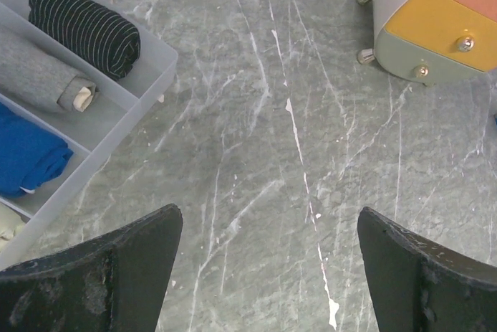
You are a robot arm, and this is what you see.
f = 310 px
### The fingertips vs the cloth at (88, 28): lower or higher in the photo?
Lower.

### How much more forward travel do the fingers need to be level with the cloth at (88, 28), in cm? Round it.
22 cm.

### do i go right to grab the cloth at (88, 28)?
No.

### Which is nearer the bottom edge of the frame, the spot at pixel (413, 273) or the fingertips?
The spot at pixel (413, 273).

